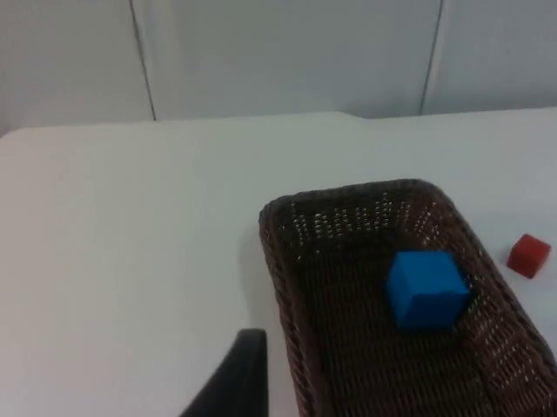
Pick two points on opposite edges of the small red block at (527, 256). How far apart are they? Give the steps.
Actual size ~ 3.9 cm
Edges: (519, 273), (536, 239)
Size in pixels = sqrt((536 - 519)**2 + (273 - 239)**2) = 38 px
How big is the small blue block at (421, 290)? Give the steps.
Actual size ~ 7.4 cm
Edges: (387, 291), (467, 289)
Size in pixels = sqrt((467 - 387)**2 + (291 - 289)**2) = 80 px
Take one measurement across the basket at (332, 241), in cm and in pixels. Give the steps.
Actual size ~ 19.4 cm
Edges: (277, 298), (515, 298)
Size in pixels = 515 - 277 = 238 px
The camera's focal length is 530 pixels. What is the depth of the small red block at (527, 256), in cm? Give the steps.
Depth = focal length * actual size / size in pixels = 530 * 3.9 / 38 = 54.4 cm
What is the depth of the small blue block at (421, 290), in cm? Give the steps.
Depth = focal length * actual size / size in pixels = 530 * 7.4 / 80 = 49.0 cm
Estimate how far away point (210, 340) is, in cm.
48.6
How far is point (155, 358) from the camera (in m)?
0.473
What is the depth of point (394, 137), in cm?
74.3
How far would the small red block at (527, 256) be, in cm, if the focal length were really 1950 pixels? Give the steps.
Depth = focal length * actual size / size in pixels = 1950 * 3.9 / 38 = 200.1 cm
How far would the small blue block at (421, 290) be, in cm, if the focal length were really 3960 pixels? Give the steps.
Depth = focal length * actual size / size in pixels = 3960 * 7.4 / 80 = 366.3 cm
